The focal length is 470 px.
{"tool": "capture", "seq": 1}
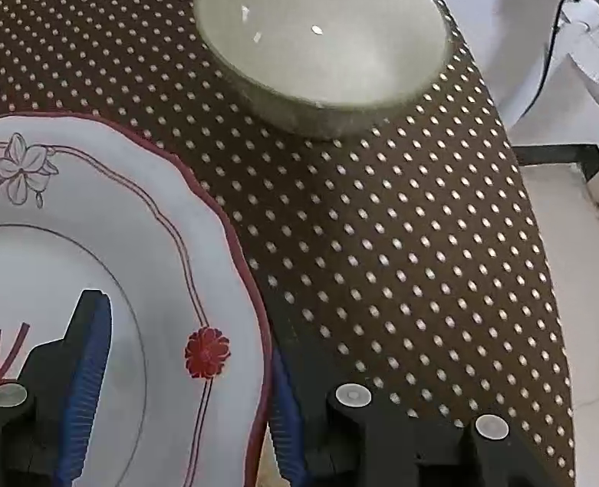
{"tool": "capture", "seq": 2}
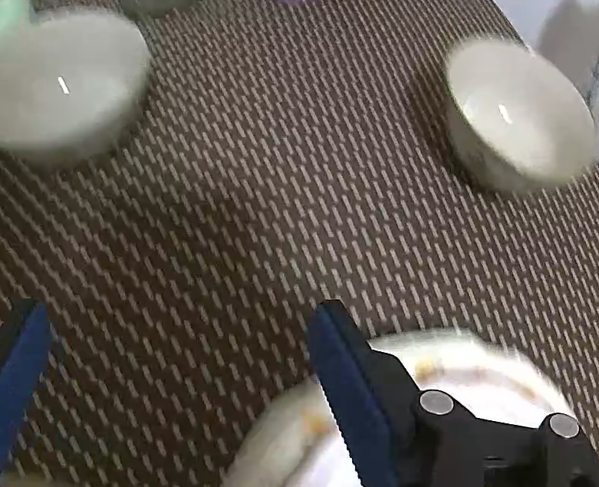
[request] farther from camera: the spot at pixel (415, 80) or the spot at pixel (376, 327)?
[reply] the spot at pixel (415, 80)
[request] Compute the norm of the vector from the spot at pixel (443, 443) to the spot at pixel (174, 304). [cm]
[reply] 21.8 cm
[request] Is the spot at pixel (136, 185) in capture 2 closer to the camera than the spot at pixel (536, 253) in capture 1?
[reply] no
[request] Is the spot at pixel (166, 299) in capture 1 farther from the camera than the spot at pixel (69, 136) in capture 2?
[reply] no
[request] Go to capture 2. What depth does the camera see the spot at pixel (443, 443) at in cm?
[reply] 7.5 cm
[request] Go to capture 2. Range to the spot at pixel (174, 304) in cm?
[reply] 26.9 cm
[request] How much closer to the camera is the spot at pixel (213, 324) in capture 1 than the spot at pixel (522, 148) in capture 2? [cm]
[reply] 22.4 cm
